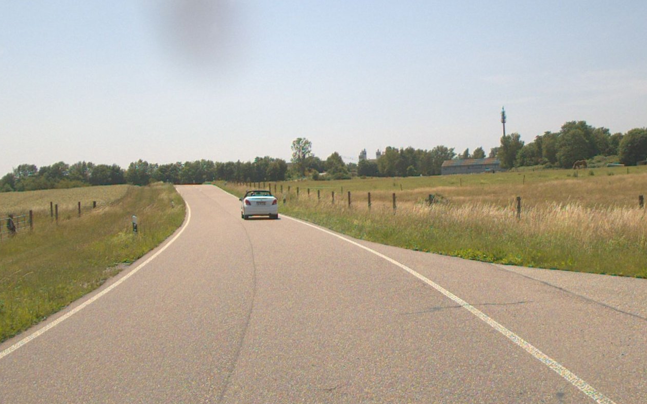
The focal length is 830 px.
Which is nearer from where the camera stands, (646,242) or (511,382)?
(511,382)

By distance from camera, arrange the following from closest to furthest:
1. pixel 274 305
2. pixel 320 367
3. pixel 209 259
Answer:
pixel 320 367, pixel 274 305, pixel 209 259

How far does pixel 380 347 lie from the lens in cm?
806

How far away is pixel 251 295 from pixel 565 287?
4.81m

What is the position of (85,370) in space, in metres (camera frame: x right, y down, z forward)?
(-2.22, 1.50, 7.89)

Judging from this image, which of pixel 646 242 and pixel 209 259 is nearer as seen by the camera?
pixel 646 242

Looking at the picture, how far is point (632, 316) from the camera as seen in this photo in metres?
9.79

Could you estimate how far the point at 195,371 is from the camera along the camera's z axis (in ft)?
23.9

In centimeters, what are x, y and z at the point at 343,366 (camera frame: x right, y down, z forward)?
(17, 134, 717)

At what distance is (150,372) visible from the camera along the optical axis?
24.2 feet

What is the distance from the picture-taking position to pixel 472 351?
773 cm

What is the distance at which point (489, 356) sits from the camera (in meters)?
7.49

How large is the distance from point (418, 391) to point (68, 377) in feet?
10.7

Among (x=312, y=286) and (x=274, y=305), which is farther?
(x=312, y=286)

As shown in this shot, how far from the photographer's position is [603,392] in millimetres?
6077

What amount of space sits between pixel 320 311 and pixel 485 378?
4028mm

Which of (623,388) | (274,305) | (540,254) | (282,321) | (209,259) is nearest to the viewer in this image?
(623,388)

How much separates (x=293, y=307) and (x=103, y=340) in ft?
8.10

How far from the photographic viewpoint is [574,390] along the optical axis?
6268mm

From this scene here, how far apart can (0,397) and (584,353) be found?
508cm

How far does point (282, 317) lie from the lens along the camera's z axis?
10008mm

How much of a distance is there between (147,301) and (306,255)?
22.7ft

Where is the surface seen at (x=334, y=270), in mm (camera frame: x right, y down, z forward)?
(214, 1231, 15820)
